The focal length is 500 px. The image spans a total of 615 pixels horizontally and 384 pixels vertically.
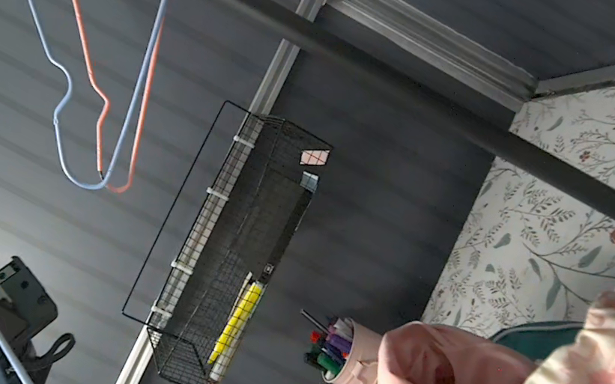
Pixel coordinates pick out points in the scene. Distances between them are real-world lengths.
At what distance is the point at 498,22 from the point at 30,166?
0.737 metres

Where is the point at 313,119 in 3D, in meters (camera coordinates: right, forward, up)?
(0.003, 0.837, 0.113)

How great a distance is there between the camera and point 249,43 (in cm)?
80.7

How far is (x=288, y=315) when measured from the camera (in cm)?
85.2

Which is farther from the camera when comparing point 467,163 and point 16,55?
point 467,163

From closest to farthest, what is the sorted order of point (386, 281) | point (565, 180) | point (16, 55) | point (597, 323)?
point (597, 323) → point (565, 180) → point (16, 55) → point (386, 281)

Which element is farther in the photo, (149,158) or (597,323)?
(149,158)

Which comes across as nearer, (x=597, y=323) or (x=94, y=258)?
(x=597, y=323)

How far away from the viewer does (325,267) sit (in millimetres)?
858

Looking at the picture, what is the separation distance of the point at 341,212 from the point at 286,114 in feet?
0.581

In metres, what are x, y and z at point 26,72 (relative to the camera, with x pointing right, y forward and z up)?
(-0.448, 0.739, 0.177)

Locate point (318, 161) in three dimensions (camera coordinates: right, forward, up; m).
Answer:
(0.010, 0.711, 0.041)

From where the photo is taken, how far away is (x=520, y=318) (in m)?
0.643

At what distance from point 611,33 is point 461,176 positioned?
0.968 ft

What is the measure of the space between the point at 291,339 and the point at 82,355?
0.346m

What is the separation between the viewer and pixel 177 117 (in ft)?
2.601

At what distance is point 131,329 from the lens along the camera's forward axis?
2.638 feet

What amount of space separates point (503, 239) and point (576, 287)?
154 mm

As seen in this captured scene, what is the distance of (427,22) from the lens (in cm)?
84.1

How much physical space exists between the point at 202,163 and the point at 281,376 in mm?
358

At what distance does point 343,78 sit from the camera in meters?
0.843

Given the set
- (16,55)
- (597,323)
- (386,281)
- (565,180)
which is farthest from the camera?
(386,281)

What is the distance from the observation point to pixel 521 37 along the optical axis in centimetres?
77.4
